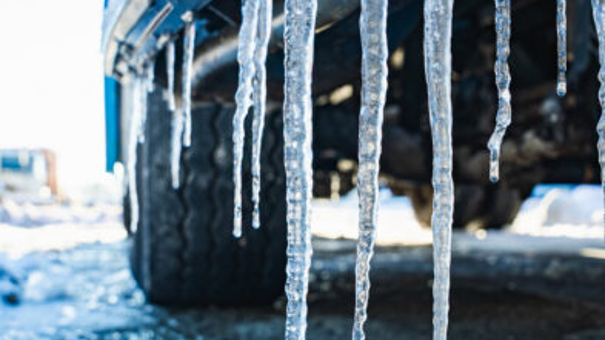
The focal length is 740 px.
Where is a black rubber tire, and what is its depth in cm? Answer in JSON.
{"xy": [205, 214], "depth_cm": 156.7}
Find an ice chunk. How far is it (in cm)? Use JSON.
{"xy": [439, 88], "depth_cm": 81.5}
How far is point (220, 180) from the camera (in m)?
1.57
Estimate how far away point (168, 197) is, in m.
1.54
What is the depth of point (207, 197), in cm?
156.4
